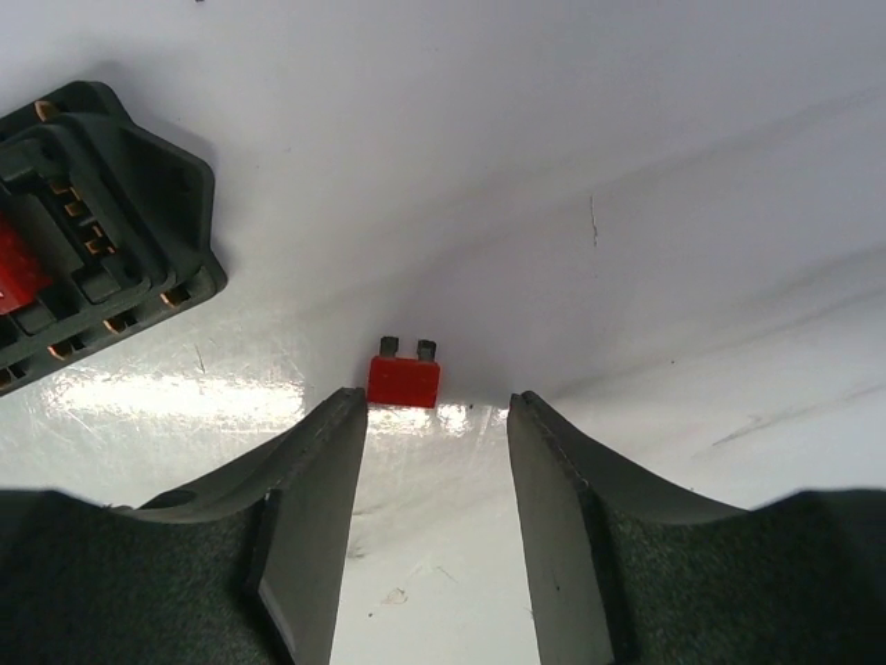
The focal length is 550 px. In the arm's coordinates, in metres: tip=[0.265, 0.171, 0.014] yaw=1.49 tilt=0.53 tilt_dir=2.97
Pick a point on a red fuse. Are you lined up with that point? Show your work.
Red fuse: at (403, 378)
Spot straight below the gripper: (426, 402)
Offset right in the image ~ -0.007 m
Offset up in the image ~ 0.007 m
Image right, in the arm's axes = (cos(yaw), sin(yaw)) = (cos(1.49), sin(1.49)) = (0.081, 0.997)
Image up, in the arm's axes = (-sin(yaw), cos(yaw)) = (-0.997, 0.081)
Move = offset right * image right + offset up * image up = -0.007 * (0.081, 0.997) + 0.007 * (-0.997, 0.081) = (-0.008, -0.006) m
New position = tip + move = (0.265, 0.171) + (-0.008, -0.006) = (0.257, 0.165) m
Length of the move = sqrt((-0.008)**2 + (-0.006)**2) = 0.010 m
Lined up (within 0.02 m)? 0.010 < 0.02, so yes
